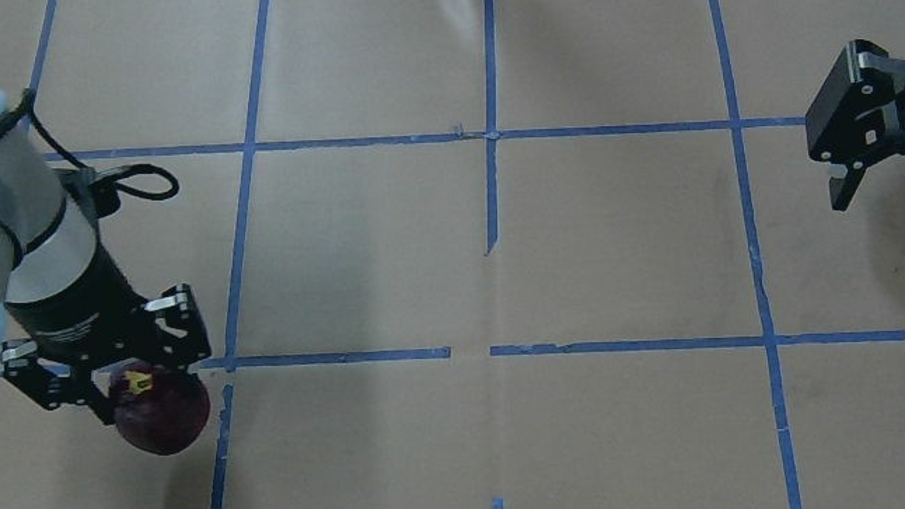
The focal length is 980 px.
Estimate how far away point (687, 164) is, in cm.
95.1
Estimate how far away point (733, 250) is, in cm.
91.1
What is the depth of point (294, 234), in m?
0.948
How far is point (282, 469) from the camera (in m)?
0.847
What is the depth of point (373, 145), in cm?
98.7
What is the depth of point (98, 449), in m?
0.866
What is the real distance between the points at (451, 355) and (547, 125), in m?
0.270
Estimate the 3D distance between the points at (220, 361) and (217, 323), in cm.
3.7
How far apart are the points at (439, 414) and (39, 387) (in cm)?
32.3
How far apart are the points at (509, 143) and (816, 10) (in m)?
0.362
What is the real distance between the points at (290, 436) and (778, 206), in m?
0.505
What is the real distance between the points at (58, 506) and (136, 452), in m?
0.079
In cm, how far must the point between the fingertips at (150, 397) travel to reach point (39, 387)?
9.0
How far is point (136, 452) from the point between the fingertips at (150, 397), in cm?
10.9
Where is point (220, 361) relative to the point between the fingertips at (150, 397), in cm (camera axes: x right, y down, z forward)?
2.4, -3.0, 12.2
